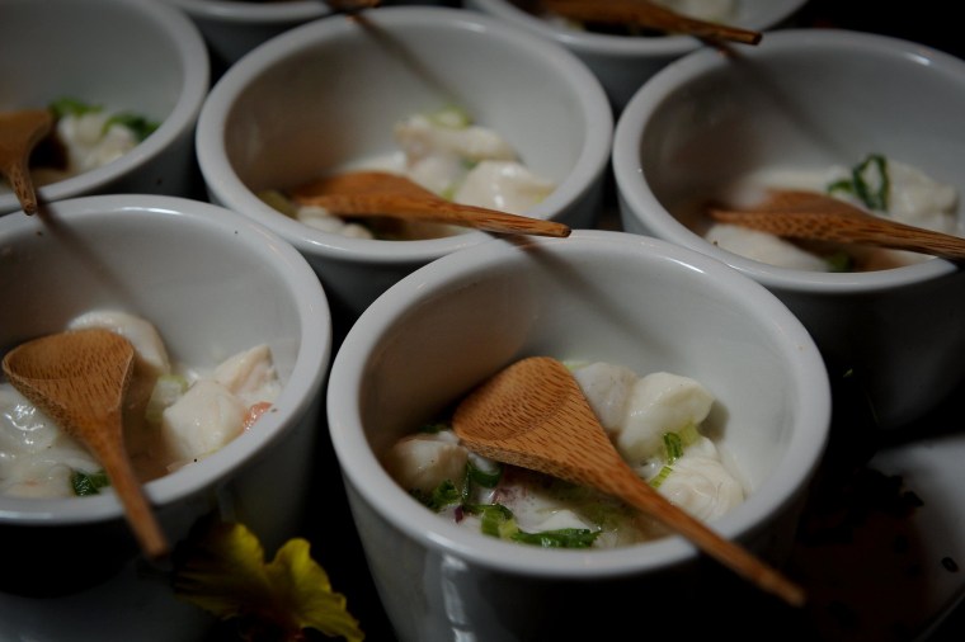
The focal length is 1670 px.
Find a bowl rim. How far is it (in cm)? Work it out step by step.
Position in the image: (536, 557)
Opposite edges: (330, 424), (829, 401)
Span in pixels = sqrt((829 - 330)^2 + (424 - 401)^2) = 500 px
Actual span ≈ 8.3 cm
Depth = focal length * actual span / span in pixels = 1670 * 8.3 / 500 = 27.7 cm
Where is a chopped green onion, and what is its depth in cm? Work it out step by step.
Position in the image: (559, 538)
Opposite edges: (512, 538), (598, 534)
Span in pixels = sqrt((598 - 512)^2 + (538 - 534)^2) = 86 px
Actual span ≈ 1.5 cm
Depth = focal length * actual span / span in pixels = 1670 * 1.5 / 86 = 29.1 cm
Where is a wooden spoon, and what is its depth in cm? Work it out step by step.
Position in the image: (583, 453)
Opposite edges: (479, 387), (801, 600)
Span in pixels = sqrt((801 - 479)^2 + (600 - 387)^2) = 386 px
Actual span ≈ 6.9 cm
Depth = focal length * actual span / span in pixels = 1670 * 6.9 / 386 = 29.9 cm
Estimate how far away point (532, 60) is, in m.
0.38
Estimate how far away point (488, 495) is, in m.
0.30
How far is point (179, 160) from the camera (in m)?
0.35
